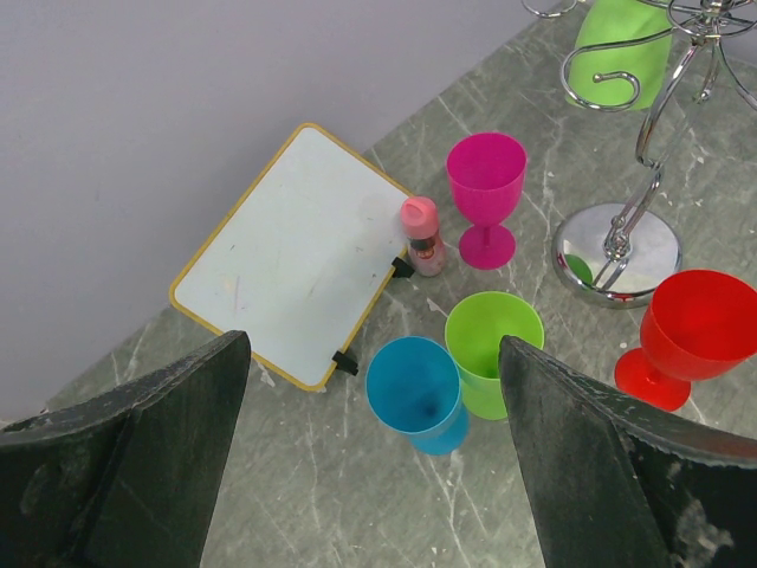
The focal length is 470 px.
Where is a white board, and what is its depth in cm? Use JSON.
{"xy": [292, 271], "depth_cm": 57.3}
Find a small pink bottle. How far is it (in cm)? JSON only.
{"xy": [419, 213], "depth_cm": 51.9}
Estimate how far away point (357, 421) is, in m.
0.554
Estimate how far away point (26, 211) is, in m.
0.492
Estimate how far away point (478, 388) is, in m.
0.418
